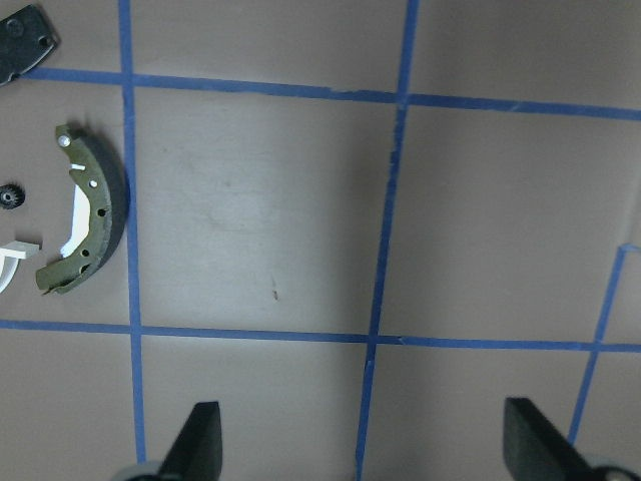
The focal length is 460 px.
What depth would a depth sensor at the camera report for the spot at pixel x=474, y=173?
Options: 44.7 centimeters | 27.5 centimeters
44.7 centimeters
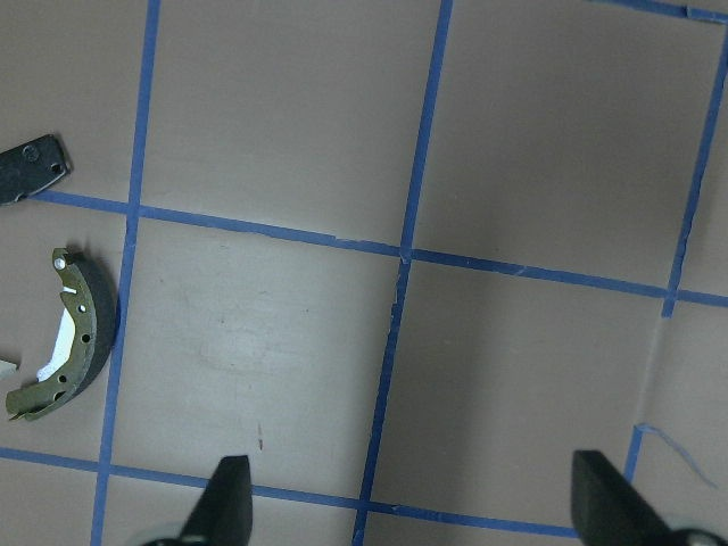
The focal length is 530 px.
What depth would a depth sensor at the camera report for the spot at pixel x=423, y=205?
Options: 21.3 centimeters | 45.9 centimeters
45.9 centimeters
